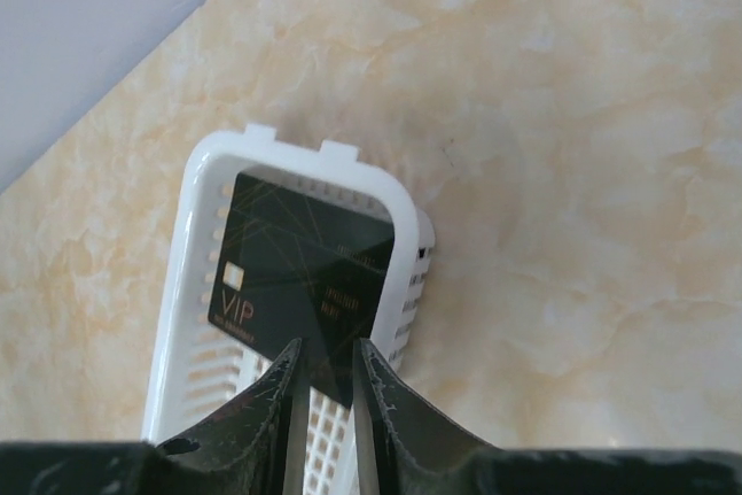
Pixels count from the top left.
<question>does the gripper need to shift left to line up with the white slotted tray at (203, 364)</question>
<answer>yes</answer>
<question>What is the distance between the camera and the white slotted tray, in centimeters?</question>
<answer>about 22.7 cm</answer>
